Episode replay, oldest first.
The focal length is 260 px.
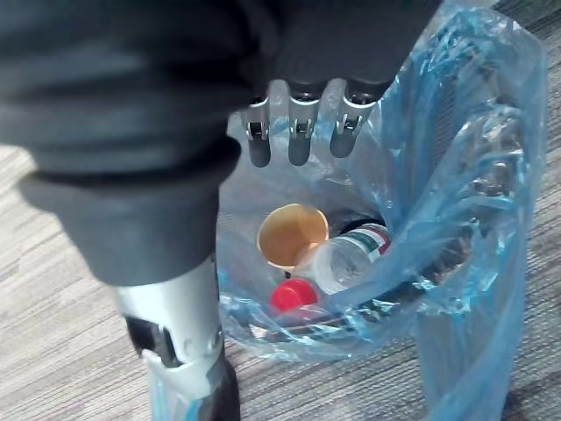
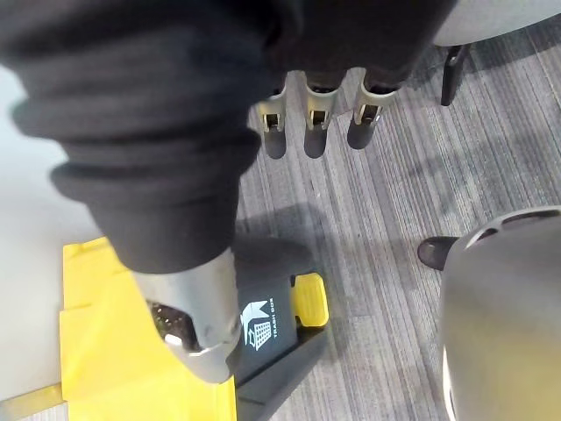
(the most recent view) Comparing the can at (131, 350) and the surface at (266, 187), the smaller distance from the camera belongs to the can at (131, 350).
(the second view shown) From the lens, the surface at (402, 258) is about 59 centimeters away.
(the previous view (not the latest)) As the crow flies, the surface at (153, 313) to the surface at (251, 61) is 7 centimeters.
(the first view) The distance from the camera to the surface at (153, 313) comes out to 7 centimeters.
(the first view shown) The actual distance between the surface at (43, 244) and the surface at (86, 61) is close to 104 centimeters.
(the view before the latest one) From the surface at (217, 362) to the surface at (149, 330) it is 3 centimeters.
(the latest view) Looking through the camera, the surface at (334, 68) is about 7 centimeters away.
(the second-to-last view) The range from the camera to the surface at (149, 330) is 7 centimeters.
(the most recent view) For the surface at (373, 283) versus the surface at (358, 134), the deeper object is the surface at (373, 283).
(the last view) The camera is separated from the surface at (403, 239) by 59 centimeters.
